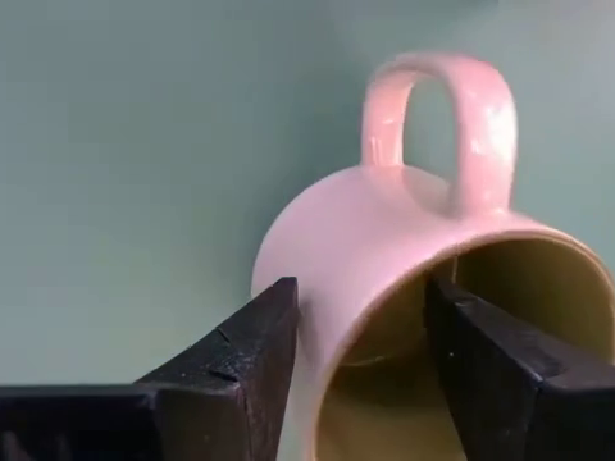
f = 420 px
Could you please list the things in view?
A pink mug, two dark gripper fingers and a plain grey-green surface are in view.
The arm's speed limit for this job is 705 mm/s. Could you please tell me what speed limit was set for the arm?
705 mm/s
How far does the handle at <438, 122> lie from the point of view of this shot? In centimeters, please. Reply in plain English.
The handle at <438, 122> has a depth from the camera of 18 centimetres.
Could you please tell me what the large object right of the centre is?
A pink mug
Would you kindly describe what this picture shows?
A pink mug with its handle pointing upwards is tilted over a grey-green surface, with one dark gripper finger outside its wall and the other inside its opening.
